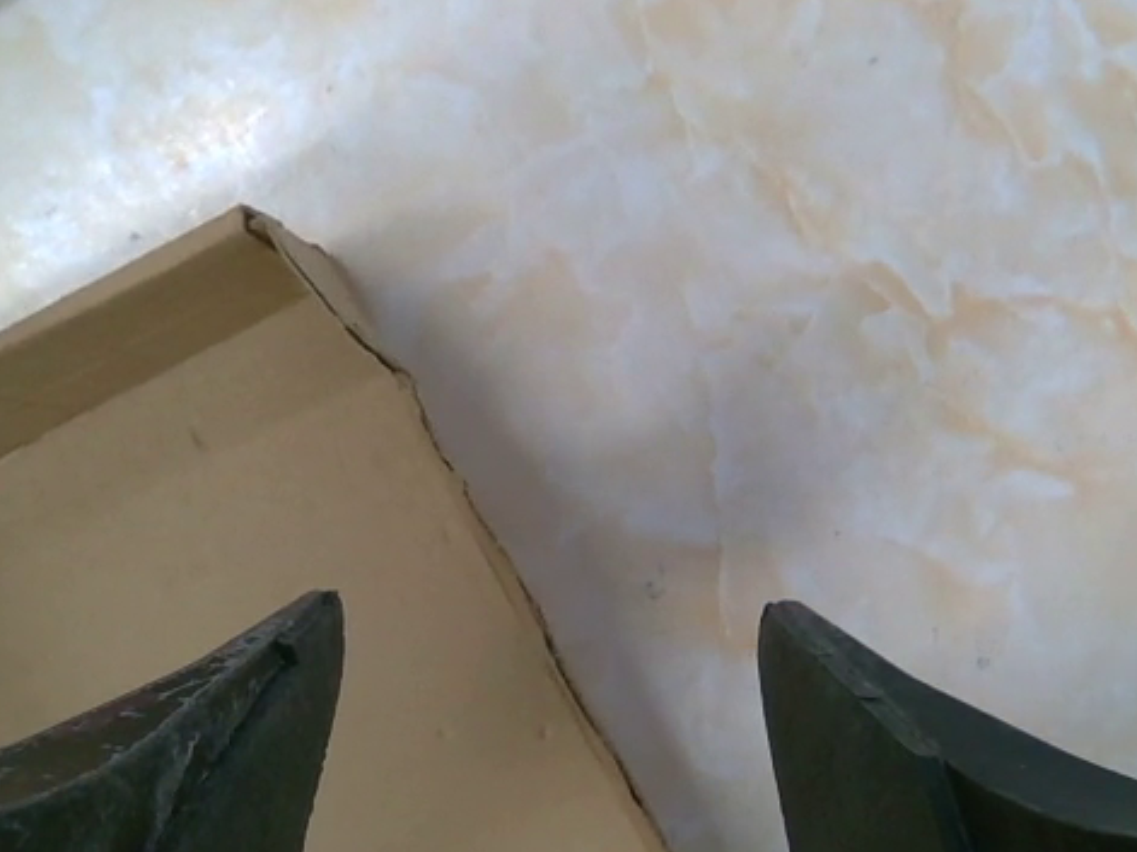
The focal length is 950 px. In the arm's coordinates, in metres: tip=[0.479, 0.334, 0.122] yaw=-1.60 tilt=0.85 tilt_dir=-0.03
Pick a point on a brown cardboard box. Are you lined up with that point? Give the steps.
Brown cardboard box: pixel (42, 524)
Going straight down, the gripper lands at: (547, 564)
Gap right in the image ≈ -0.136 m
Gap up in the image ≈ 0.009 m
Image right, in the arm's axes = (cos(yaw), sin(yaw)) = (cos(-1.60), sin(-1.60)) = (-0.029, -1.000)
Image up, in the arm's axes = (-sin(yaw), cos(yaw)) = (1.000, -0.029)
Move = gap right × image right + gap up × image up = -0.136 × (-0.029, -1.000) + 0.009 × (1.000, -0.029) = (0.013, 0.136) m
Target = tip + move = (0.479, 0.334) + (0.013, 0.136) = (0.492, 0.470) m
Length of the move = √(0.013² + 0.136²) = 0.137 m
Lined up (within 0.02 m)? 0.137 ≥ 0.02, so no
